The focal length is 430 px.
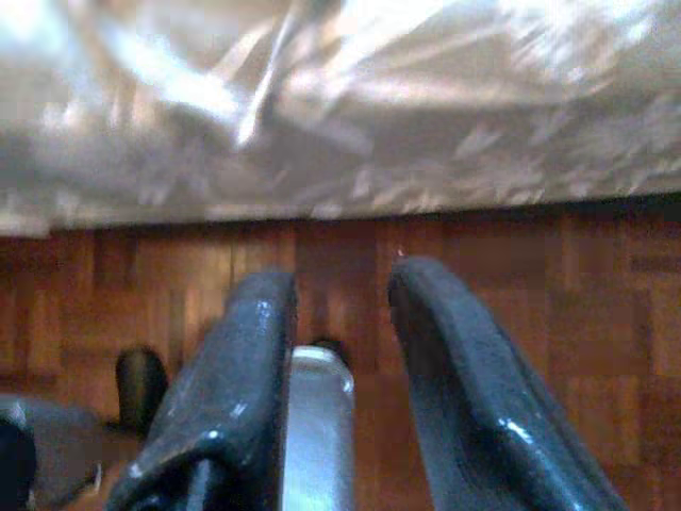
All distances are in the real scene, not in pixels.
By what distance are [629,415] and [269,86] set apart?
0.73 meters

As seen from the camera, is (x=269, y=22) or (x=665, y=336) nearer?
(x=269, y=22)

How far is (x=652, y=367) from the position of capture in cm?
66.0

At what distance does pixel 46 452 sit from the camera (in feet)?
1.27

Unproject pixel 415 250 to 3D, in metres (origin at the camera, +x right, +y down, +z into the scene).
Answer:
(0.130, -0.003, 0.678)

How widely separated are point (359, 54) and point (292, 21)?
1.83 inches

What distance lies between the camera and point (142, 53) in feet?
0.90

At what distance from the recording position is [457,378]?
0.06 meters

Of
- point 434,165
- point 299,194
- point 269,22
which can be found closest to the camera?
point 269,22

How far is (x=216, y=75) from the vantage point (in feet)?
0.92

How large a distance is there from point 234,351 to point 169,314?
69.3cm

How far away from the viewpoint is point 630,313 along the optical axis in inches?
26.05

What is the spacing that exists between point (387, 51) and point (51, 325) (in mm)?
724

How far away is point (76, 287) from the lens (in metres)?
0.71

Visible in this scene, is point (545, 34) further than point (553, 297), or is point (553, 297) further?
point (553, 297)

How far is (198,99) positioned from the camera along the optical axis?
0.993 ft

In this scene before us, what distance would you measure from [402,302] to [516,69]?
0.863 feet

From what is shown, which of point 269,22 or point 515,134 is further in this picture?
point 515,134

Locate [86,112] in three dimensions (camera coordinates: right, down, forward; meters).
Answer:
(-0.183, -0.105, 0.316)

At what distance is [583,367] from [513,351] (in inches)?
28.52

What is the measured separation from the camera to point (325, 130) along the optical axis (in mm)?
348

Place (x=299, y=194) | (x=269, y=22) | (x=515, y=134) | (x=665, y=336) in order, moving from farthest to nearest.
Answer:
(x=665, y=336) → (x=299, y=194) → (x=515, y=134) → (x=269, y=22)

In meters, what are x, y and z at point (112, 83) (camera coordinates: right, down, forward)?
(-0.151, -0.116, 0.290)
